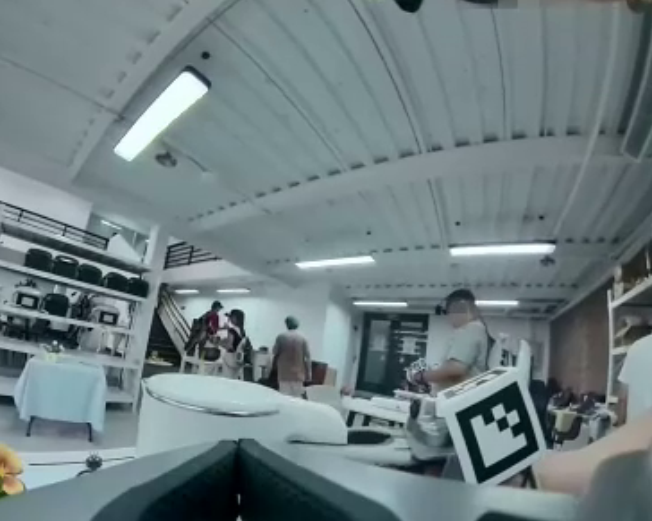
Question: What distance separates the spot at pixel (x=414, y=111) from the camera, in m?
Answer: The depth is 2.015m.

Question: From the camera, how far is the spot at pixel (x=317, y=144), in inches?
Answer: That's 94.5in.

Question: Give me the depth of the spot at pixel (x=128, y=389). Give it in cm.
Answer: 243.8cm, roughly.

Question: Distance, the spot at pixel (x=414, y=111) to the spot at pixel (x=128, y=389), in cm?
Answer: 406.9cm

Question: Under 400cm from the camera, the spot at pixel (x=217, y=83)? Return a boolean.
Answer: True

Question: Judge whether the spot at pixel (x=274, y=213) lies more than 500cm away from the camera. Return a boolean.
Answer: False

